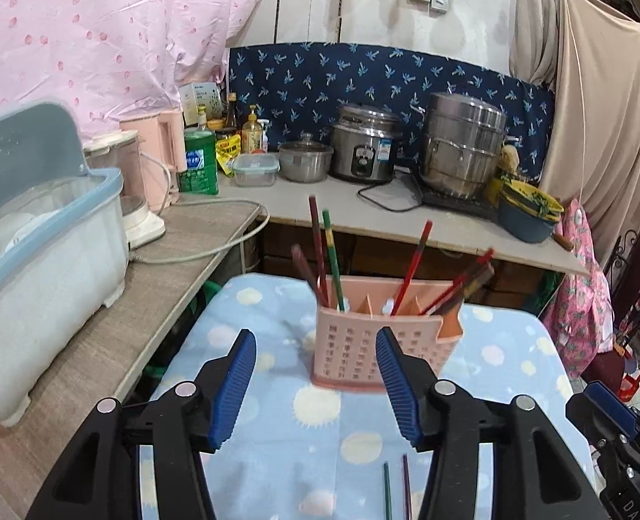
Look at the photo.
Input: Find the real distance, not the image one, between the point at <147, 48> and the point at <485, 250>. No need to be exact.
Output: 109cm.
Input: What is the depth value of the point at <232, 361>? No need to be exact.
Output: 9cm.
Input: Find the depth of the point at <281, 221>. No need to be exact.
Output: 70cm.
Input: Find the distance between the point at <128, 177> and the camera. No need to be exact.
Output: 49cm.
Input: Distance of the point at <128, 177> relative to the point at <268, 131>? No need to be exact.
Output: 84cm.
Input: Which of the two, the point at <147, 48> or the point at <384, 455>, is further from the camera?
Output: The point at <147, 48>.
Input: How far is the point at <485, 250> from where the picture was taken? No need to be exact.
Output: 66cm.
